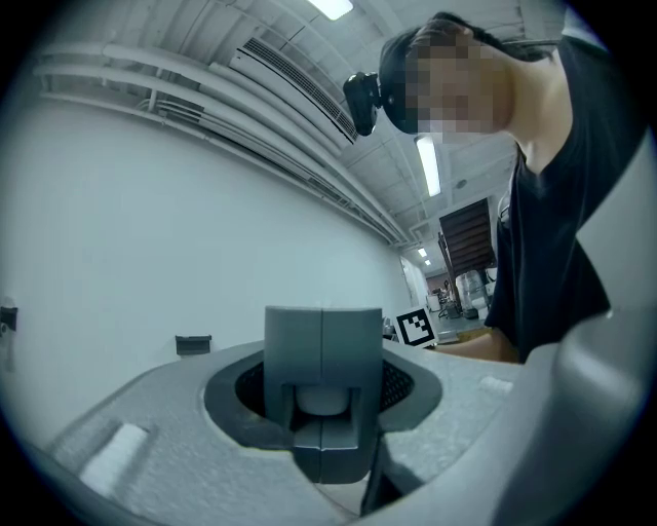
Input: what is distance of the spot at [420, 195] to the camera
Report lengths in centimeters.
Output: About 209.0 centimeters from the camera.
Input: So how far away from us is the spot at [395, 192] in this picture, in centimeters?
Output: Somewhere near 232.1 centimeters.
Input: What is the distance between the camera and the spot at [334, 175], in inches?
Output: Roughly 65.9 inches.
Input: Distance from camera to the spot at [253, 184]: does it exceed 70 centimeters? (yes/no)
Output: yes
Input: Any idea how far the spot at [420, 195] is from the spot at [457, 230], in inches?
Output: approx 73.2 inches
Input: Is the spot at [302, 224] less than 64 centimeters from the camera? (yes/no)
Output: no
